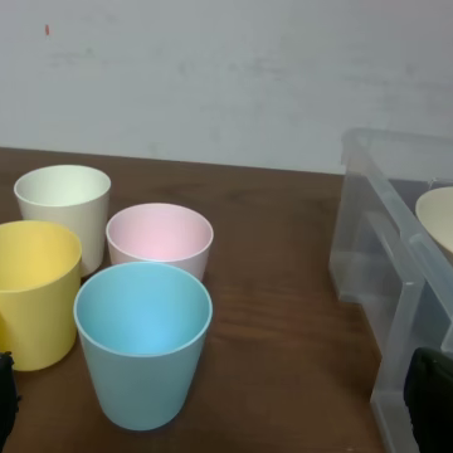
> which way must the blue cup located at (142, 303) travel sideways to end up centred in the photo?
Right
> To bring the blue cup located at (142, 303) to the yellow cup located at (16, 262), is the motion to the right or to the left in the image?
Left
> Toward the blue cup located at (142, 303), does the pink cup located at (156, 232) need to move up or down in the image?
Down
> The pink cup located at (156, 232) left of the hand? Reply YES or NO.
YES
